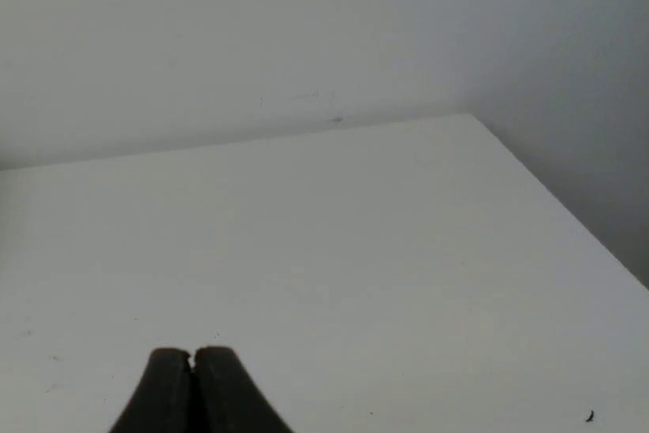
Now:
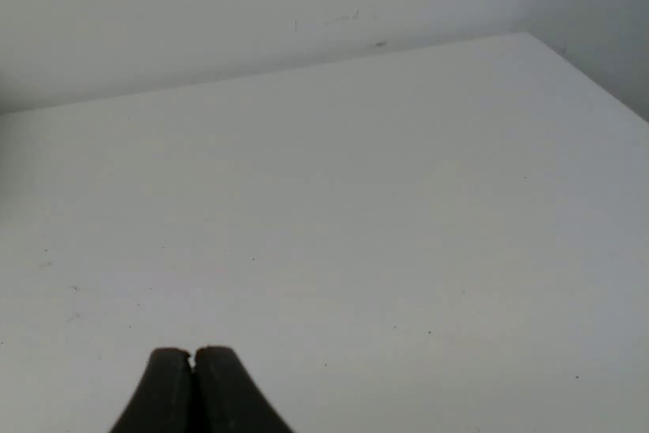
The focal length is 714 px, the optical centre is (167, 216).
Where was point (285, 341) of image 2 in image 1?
hidden
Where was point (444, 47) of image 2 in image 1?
[401, 120]
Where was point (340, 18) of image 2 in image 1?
[305, 92]
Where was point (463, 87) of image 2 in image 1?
[417, 161]
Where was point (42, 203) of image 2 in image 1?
[25, 267]
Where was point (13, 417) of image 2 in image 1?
out of view
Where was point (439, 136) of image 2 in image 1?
[394, 210]
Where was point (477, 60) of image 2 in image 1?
[431, 134]
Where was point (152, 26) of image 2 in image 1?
[131, 95]
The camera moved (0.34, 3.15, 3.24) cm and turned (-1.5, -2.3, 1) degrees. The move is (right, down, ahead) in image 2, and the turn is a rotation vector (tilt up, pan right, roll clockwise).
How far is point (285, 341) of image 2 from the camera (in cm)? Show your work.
Match in image 1: hidden, so can't triangulate
Estimated depth ≈ 33.3 cm
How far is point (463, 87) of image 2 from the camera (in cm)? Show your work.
Match in image 1: (417, 161)
Lens distortion: small
Without the rotation = (417, 161) rotated by (1.5, 2.3, -1) degrees = (449, 136)
Shift in y = 136 - 87 = 49 px
Pixels from centre = 136 - 216 = -80 px
Depth = (focal length * move down - pixels from centre * move ahead) / shift = (714 * 3.15 - (-80) * 3.24) / 49 = (2249.1 - (-259.2)) / 49 = 2508.3 / 49 = 51.2 cm
